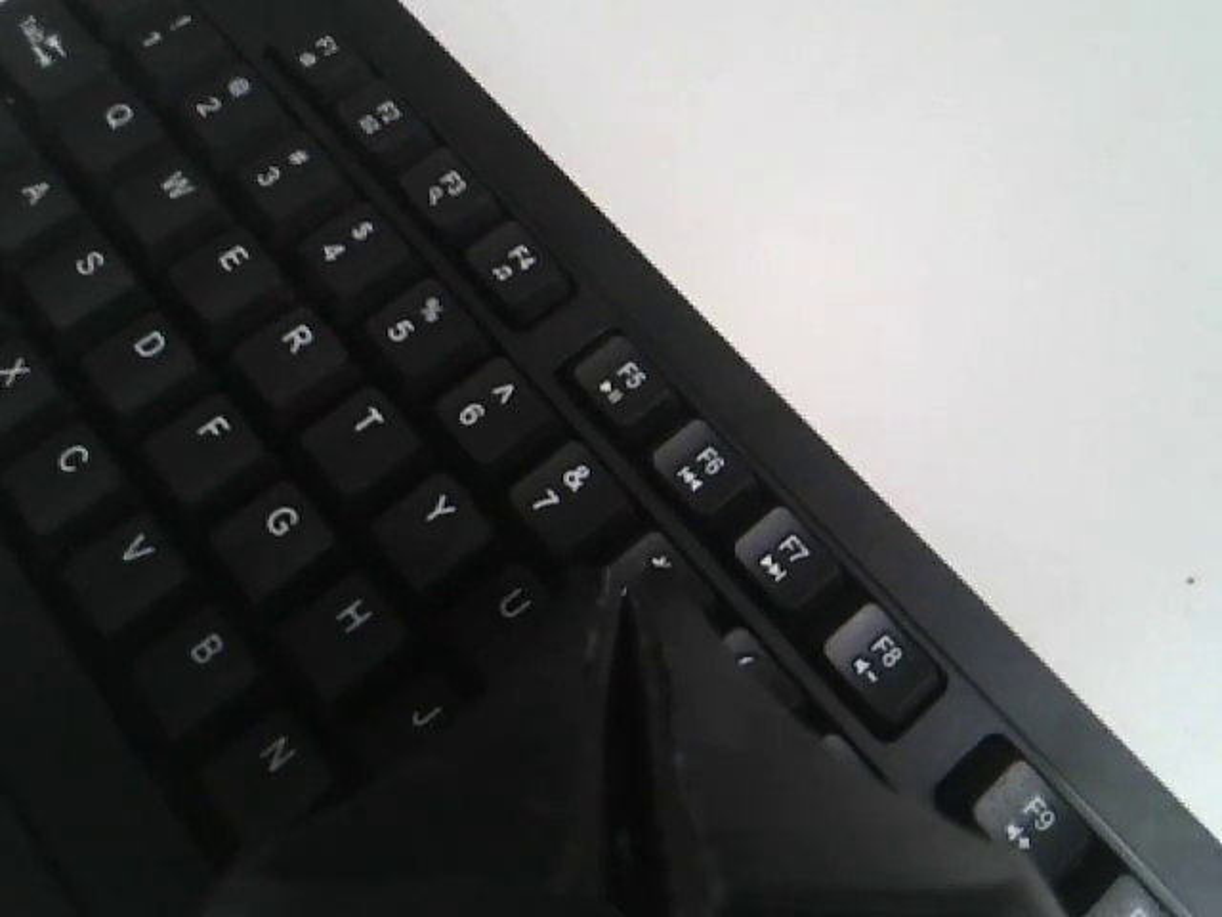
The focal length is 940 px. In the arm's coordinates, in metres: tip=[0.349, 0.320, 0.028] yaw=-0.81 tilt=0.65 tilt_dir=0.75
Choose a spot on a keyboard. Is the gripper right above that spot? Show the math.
Keyboard: pixel (346, 381)
Where the gripper would land: (615, 688)
Gap right in the picture ≈ -0.044 m
Gap up in the picture ≈ 0.047 m
Picture right, in the arm's axes = (cos(yaw), sin(yaw)) = (cos(-0.81), sin(-0.81)) = (0.689, -0.724)
Picture up, in the arm's axes = (-sin(yaw), cos(yaw)) = (0.724, 0.689)
Move = gap right × picture right + gap up × picture up = -0.044 × (0.689, -0.724) + 0.047 × (0.724, 0.689) = (0.004, 0.064) m
Goal = tip + move = (0.349, 0.320) + (0.004, 0.064) = (0.353, 0.384) m
Distance to move = √(0.004² + 0.064²) = 0.064 m
Lined up (within 0.02 m)? 0.064 ≥ 0.02, so no
